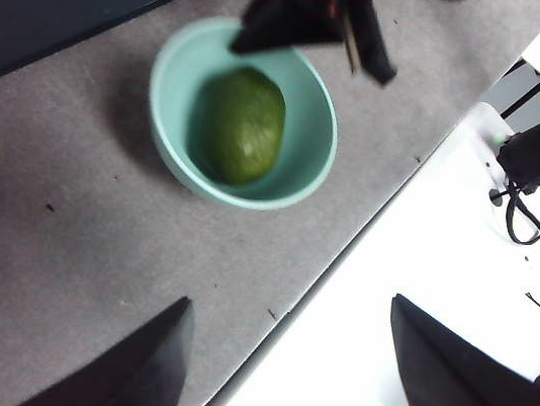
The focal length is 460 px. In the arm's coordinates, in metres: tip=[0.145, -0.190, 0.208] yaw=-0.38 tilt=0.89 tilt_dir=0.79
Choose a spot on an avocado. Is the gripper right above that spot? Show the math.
Avocado: at (243, 124)
Going straight down, the gripper lands at: (159, 367)
Gap right in the picture ~ 0.023 m
Gap up in the picture ~ 0.143 m
Picture right, in the arm's axes = (cos(yaw), sin(yaw)) = (cos(-0.38), sin(-0.38)) = (0.929, -0.371)
Picture up, in the arm's axes = (-sin(yaw), cos(yaw)) = (0.371, 0.929)
Move = gap right * picture right + gap up * picture up = 0.023 * (0.929, -0.371) + 0.143 * (0.371, 0.929) = (0.074, 0.124) m
Target = tip + move = (0.145, -0.190) + (0.074, 0.124) = (0.219, -0.066) m
Distance to move = sqrt(0.074**2 + 0.124**2) = 0.144 m
Lined up (within 0.02 m)? 0.144 >= 0.02, so no
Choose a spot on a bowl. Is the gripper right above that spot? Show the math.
Bowl: at (305, 173)
Going straight down, the gripper lands at: (159, 367)
Gap right in the picture ~ 0.074 m
Gap up in the picture ~ 0.124 m
Picture right, in the arm's axes = (cos(yaw), sin(yaw)) = (cos(-0.38), sin(-0.38)) = (0.929, -0.371)
Picture up, in the arm's axes = (-sin(yaw), cos(yaw)) = (0.371, 0.929)
Move = gap right * picture right + gap up * picture up = 0.074 * (0.929, -0.371) + 0.124 * (0.371, 0.929) = (0.115, 0.088) m
Target = tip + move = (0.145, -0.190) + (0.115, 0.088) = (0.260, -0.102) m
Distance to move = sqrt(0.115**2 + 0.088**2) = 0.145 m
Lined up (within 0.02 m)? 0.145 >= 0.02, so no
